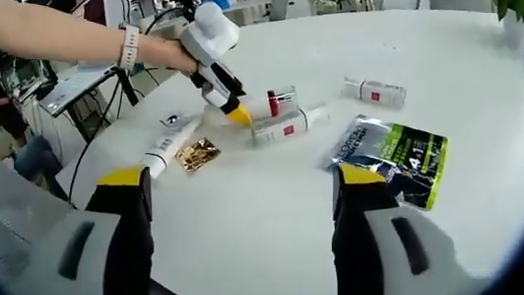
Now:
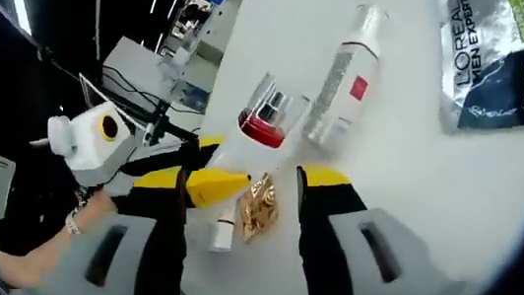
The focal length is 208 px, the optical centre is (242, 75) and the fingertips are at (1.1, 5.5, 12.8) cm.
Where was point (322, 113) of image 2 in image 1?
[266, 127]
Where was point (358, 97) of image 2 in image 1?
[285, 133]
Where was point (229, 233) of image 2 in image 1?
[158, 164]
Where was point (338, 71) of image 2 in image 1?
[286, 117]
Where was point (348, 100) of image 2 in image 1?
[280, 131]
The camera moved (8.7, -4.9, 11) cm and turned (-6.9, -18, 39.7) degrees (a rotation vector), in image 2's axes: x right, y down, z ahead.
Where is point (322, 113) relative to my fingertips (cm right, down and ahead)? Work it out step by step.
In image 1: (266, 127)
Lens distortion: small
Corrected for the turn = (266, 127) rotated by (6.9, 18, -39.7) degrees = (354, 54)
Disparity in y = 54 − 113 = -59 px
Pixels from centre = 54 − 75 = -21 px
Depth = (focal length × move down − pixels from centre × move ahead) ÷ disparity = (208 × (-4.9) − (-21) × 11) ÷ (-59) = (-1019.2 − (-231)) ÷ (-59) = -788.2 ÷ (-59) = 13.4 cm
Right of the camera ≈ 5.5 cm
Down from the camera ≈ 2.6 cm
Offset = (right, down, depth) − fingertips = (5.5, 2.6, 13.4) − (1.1, 5.5, 12.8) = (4.4, -2.9, 0.6) cm
Is that point where the fingertips would close? no
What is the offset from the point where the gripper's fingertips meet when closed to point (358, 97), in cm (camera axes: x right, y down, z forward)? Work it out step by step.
In image 1: (285, 133)
Lens distortion: noticeable, but triangulation still works here
Corrected for the turn = (285, 133) rotated by (6.9, 18, -39.7) degrees = (378, 45)
Disparity in y = 45 − 97 = -52 px
Pixels from centre = 45 − 75 = -30 px
Depth = (focal length × move down − pixels from centre × move ahead) ÷ disparity = (208 × (-4.9) − (-30) × 11) ÷ (-52) = (-1019.2 − (-330)) ÷ (-52) = -689.2 ÷ (-52) = 13.3 cm
Right of the camera ≈ 8.4 cm
Down from the camera ≈ 1.6 cm
Offset = (right, down, depth) − fingertips = (8.4, 1.6, 13.3) − (1.1, 5.5, 12.8) = (7.3, -3.9, 0.5) cm
Is that point where the fingertips would close? no
